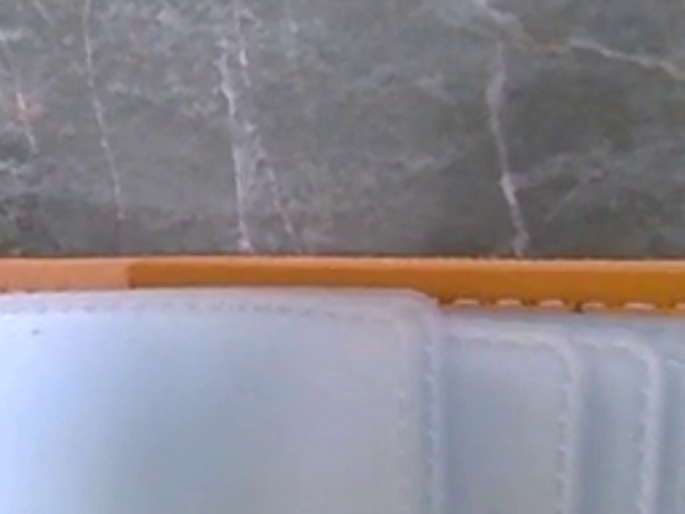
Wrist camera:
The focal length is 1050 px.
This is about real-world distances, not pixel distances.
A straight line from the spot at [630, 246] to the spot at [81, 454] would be 4.6 cm long.
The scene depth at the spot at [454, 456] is 7.8 cm.
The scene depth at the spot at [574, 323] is 7.9 cm.
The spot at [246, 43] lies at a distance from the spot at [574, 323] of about 3.5 cm.
